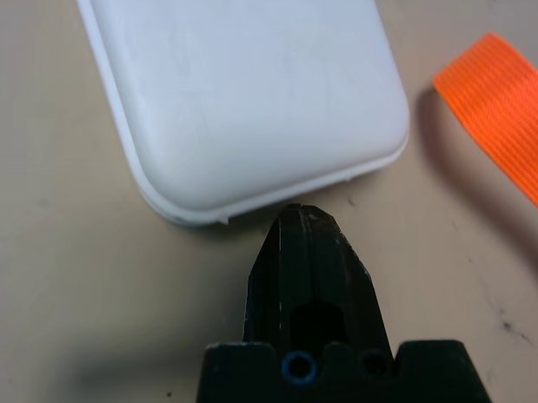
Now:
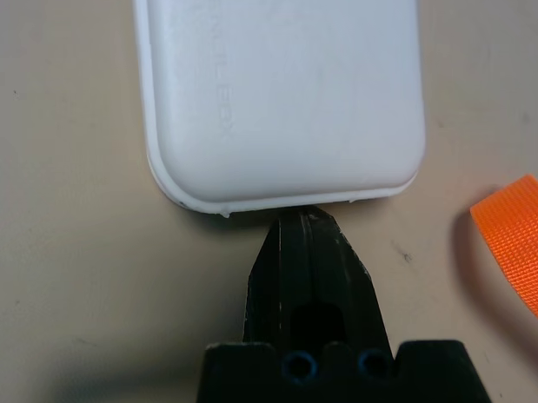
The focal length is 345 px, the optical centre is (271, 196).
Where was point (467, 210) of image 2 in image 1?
[431, 85]
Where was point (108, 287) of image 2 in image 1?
[75, 155]
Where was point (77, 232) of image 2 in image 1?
[39, 103]
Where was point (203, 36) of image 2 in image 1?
out of view
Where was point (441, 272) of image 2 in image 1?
[410, 145]
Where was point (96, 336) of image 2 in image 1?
[69, 199]
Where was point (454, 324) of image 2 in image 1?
[424, 193]
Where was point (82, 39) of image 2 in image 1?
out of view
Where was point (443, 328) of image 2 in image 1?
[414, 197]
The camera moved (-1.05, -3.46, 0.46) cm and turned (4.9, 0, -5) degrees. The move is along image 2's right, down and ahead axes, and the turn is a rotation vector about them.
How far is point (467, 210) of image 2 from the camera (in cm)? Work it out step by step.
Same point in image 1: (431, 85)
Lens distortion: small
Without the rotation = (431, 85) rotated by (-4.9, 0, 5) degrees = (435, 131)
Parallax in y = 131 - 210 = -79 px
Pixels from centre = 131 - 196 = -65 px
Depth = (focal length · move down - pixels from centre · move ahead) / parallax = (345 · (-3.46) - (-65) · 0.46) / (-79) = (-1193.7 - (-29.9)) / (-79) = -1163.8 / (-79) = 14.7 cm
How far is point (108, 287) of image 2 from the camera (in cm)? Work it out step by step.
Same point in image 1: (75, 155)
Lens distortion: small
Without the rotation = (75, 155) rotated by (-4.9, 0, 5) degrees = (80, 168)
Parallax in y = 168 - 287 = -119 px
Pixels from centre = 168 - 196 = -28 px
Depth = (focal length · move down - pixels from centre · move ahead) / parallax = (345 · (-3.46) - (-28) · 0.46) / (-119) = (-1193.7 - (-12.88)) / (-119) = -1180.82 / (-119) = 9.9 cm
